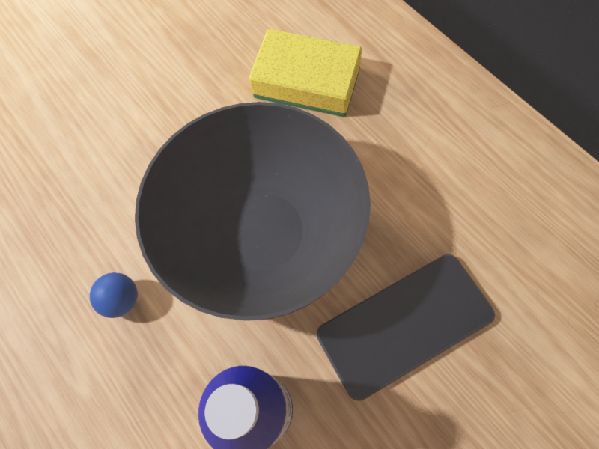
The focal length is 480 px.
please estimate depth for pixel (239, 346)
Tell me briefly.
Pixel (239, 346) appears at a camera distance of 42.5 cm.
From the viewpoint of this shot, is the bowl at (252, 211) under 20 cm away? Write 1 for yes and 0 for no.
0
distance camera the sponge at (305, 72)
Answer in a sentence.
In camera coordinates, the sponge at (305, 72) has a depth of 48.4 cm.
